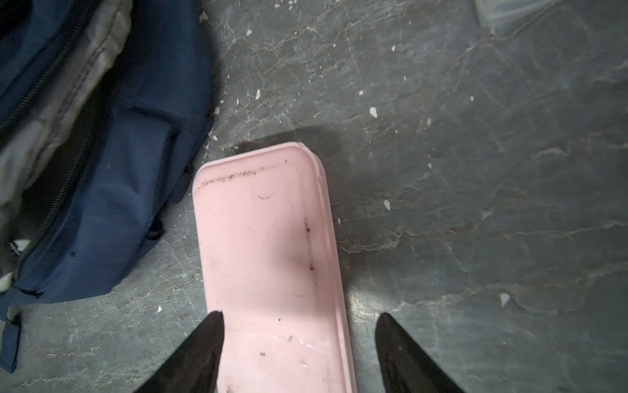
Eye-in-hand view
Which sideways move, left or right, gets the gripper away from the bag at (131, 148)?
1) right
2) left

1

Toward which side of the photo does the pink case at (262, 210) have to be moved to sit in line with the gripper?
1) right
2) left

1

Picture-wise, does getting the pink case at (262, 210) to the bag at (131, 148) require moving it down or up?
1) down
2) up

2

